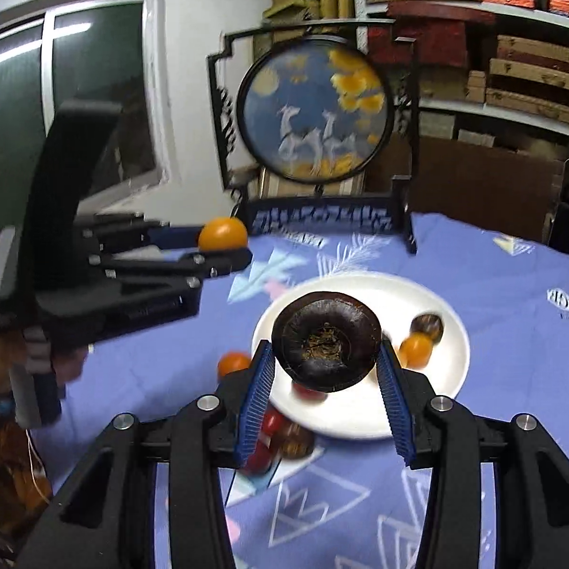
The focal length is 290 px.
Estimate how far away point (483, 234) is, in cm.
61.5
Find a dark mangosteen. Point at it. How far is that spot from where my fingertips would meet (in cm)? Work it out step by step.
Where the fingertips would meet: pixel (329, 354), depth ≈ 12.9 cm
Dark mangosteen: pixel (326, 341), depth ≈ 11.3 cm
Ahead = object depth - fingertip depth = 11.3 - 12.9 = -1.6 cm
Right of the fingertips ≈ -0.1 cm
Down from the fingertips ≈ -1.0 cm
Straight-line distance = √(ahead² + right² + down²) = √((-1.6)² + (-0.1)² + (-1.0)²) = 1.9 cm
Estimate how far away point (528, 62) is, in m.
0.714
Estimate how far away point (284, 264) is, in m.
0.540
